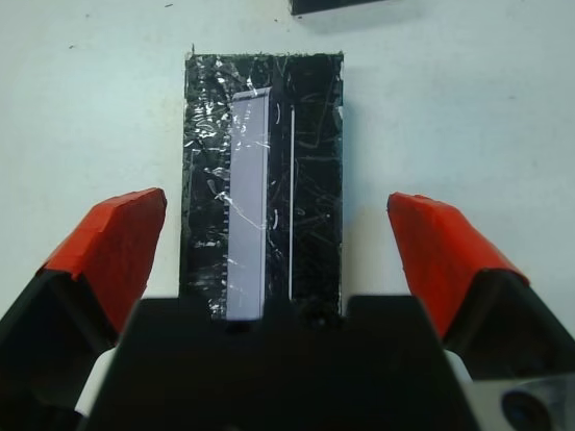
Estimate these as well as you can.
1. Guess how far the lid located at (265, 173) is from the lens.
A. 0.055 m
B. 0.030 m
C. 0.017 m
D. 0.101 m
D
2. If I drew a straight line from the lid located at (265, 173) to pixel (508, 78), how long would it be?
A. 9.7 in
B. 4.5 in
B
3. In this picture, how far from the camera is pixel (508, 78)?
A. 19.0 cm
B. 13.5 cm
B
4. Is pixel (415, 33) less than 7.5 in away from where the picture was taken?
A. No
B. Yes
B
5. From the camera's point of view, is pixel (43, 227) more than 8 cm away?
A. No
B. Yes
B
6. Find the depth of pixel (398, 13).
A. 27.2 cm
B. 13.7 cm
B
